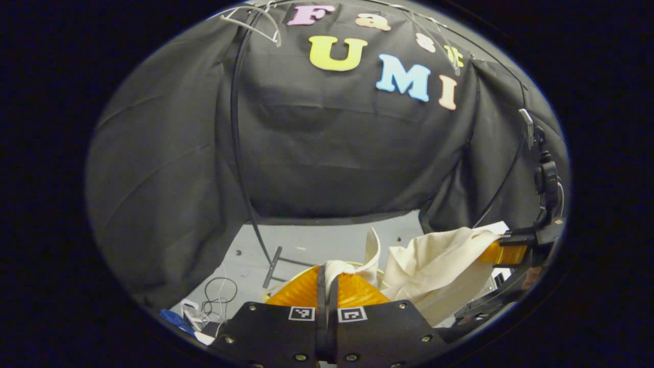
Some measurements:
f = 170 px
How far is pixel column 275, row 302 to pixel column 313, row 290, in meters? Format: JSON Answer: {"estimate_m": 0.030}
